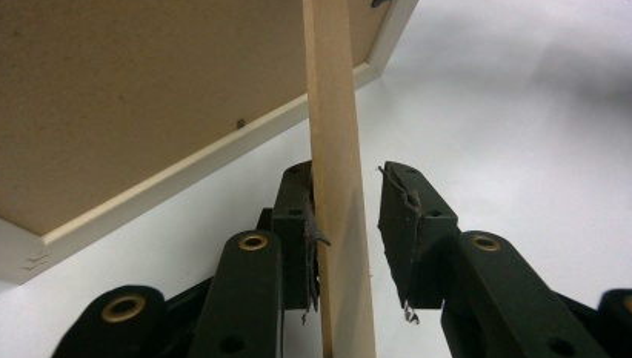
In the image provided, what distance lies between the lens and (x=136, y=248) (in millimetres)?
173

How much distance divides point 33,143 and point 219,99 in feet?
0.250

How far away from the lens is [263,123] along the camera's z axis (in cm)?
20.2

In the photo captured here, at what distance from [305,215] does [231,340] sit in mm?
32

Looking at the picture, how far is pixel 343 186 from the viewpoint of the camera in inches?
3.79

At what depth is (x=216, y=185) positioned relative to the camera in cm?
19.6

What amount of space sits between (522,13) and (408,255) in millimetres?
350

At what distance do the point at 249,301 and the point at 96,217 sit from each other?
14.4 centimetres

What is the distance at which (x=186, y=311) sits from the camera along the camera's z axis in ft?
0.216

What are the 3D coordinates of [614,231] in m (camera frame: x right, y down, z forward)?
(0.180, 0.031, 0.198)

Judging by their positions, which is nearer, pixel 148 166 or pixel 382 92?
pixel 148 166

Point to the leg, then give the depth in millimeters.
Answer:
(339, 186), 92 millimeters

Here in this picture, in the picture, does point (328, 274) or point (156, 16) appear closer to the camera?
point (328, 274)

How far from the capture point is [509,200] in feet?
0.670

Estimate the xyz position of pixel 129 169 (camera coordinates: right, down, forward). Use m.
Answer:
(-0.090, -0.004, 0.161)

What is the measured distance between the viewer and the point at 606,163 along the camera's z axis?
0.226m

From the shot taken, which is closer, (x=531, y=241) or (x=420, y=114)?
(x=531, y=241)

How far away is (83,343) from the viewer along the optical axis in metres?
0.051
